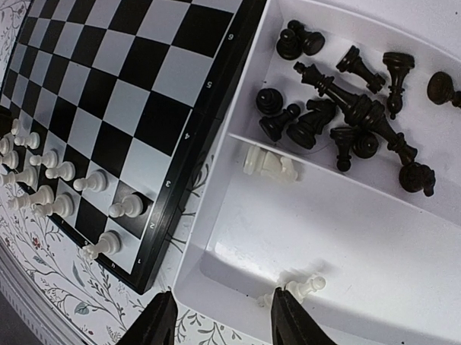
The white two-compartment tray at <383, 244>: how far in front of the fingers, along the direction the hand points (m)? 0.038 meters.
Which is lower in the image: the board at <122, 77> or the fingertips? The fingertips.
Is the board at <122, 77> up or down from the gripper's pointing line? Up.
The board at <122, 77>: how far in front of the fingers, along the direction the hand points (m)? 0.112 meters.
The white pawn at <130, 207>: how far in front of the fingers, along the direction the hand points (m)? 0.072 meters.
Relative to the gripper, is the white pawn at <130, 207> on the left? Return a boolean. True
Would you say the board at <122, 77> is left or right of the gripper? Left.
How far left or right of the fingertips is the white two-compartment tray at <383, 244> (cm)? Right 9.9 centimeters.
